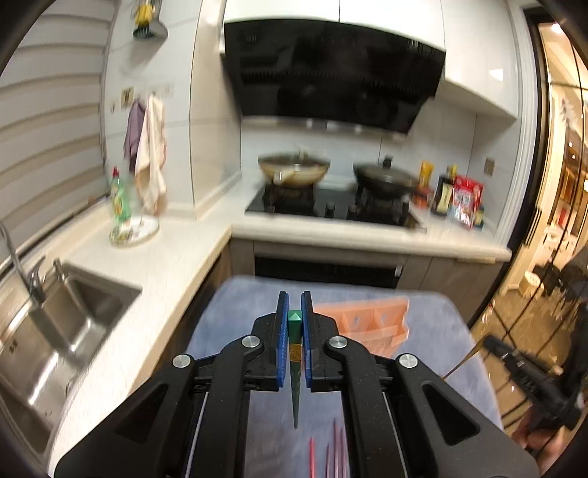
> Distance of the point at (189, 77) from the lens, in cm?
Around 53 cm
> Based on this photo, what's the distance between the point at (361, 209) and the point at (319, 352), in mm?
Around 964 mm
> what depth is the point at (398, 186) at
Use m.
Around 0.82 m
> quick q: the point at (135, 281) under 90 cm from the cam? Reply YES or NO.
YES
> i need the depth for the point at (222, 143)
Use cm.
Around 93 cm
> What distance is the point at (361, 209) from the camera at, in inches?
Around 38 in
